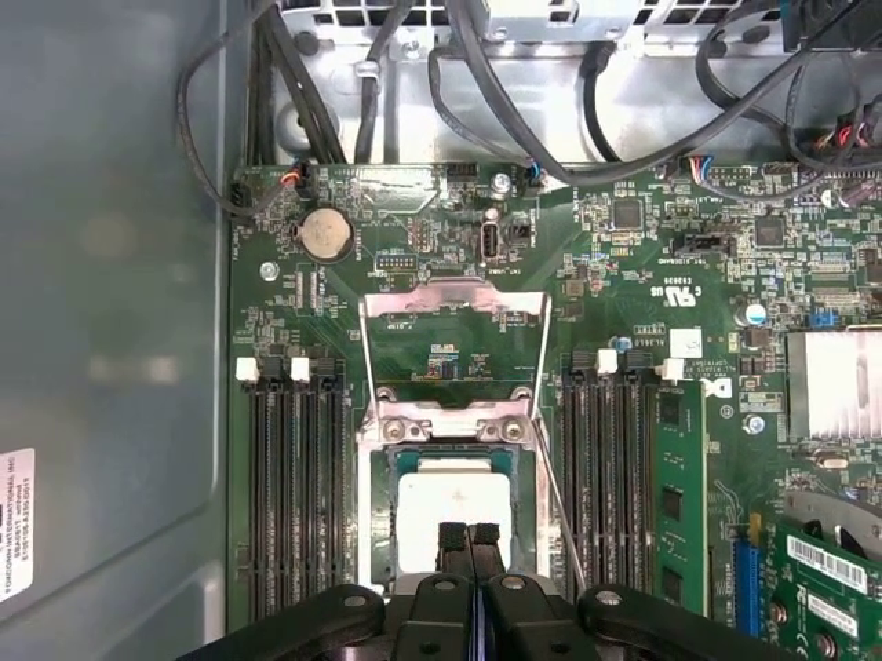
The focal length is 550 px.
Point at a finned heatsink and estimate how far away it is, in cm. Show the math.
Pixel: (834, 387)
Edges: (834, 331), (834, 438)
Apparent size = 438 - 331 = 107 px
Actual size: about 4.2 cm
Distance = focal length * actual size / apparent size = 550 * 4.2 / 107 = 21.6 cm
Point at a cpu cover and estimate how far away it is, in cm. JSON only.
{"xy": [455, 292], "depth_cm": 21.7}
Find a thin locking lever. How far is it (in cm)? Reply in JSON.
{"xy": [558, 493], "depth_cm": 21.2}
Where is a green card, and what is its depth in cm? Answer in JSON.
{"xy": [678, 497], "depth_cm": 19.4}
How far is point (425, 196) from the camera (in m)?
0.223
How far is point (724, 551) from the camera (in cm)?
21.5
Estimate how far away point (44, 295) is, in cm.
12.1
